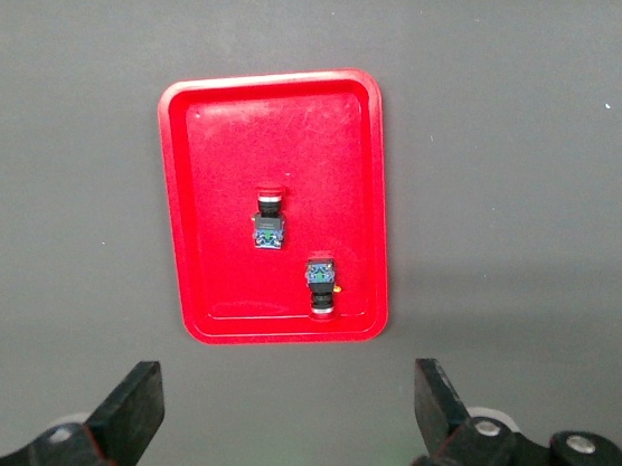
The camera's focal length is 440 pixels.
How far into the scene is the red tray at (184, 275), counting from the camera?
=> Depth: 22.4 inches.
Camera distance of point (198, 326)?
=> About 22.9 inches.
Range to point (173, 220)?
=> I'd estimate 21.8 inches.
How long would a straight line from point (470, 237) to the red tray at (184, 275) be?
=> About 14.6 inches apart.
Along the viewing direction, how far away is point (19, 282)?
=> Estimated at 23.9 inches.
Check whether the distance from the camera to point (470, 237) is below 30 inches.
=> Yes
